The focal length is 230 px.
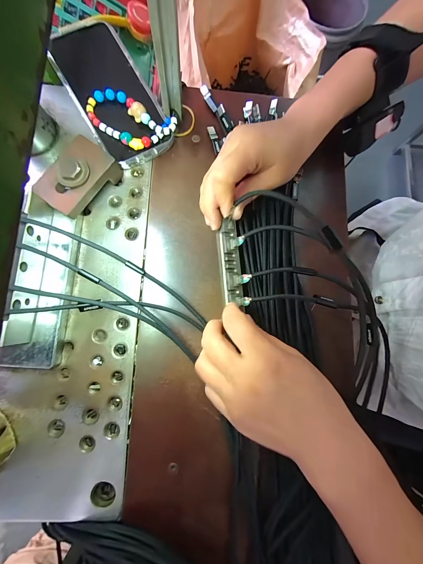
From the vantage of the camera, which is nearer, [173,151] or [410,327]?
[410,327]

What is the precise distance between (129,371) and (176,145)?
0.25m

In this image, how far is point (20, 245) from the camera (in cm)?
19.8

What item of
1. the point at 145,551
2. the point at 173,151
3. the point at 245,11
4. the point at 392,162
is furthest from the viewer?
the point at 392,162

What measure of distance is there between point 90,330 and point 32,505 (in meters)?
0.16

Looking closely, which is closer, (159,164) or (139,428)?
(139,428)

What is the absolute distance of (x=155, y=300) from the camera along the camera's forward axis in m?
0.25

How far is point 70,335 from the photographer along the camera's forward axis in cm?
23.4

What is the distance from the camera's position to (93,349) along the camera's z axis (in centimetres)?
23.4

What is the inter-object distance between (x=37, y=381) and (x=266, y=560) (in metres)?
0.25

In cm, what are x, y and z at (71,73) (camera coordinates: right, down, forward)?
(-16.2, -24.1, 27.1)

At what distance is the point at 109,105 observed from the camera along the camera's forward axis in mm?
256

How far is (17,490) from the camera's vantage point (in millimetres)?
208

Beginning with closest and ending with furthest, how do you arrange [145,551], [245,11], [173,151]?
[145,551] → [173,151] → [245,11]

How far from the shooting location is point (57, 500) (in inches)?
8.33

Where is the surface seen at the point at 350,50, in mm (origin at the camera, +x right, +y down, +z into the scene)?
(134, -224, 226)

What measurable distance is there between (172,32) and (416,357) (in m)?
0.35

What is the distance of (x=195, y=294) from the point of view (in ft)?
0.81

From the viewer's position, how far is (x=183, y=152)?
271 millimetres

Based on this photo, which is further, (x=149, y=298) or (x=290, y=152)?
(x=149, y=298)

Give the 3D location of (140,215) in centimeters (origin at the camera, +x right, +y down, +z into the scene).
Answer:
(-7.8, -7.3, 25.7)

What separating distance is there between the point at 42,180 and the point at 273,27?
76.8cm

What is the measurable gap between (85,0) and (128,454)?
56.7 centimetres
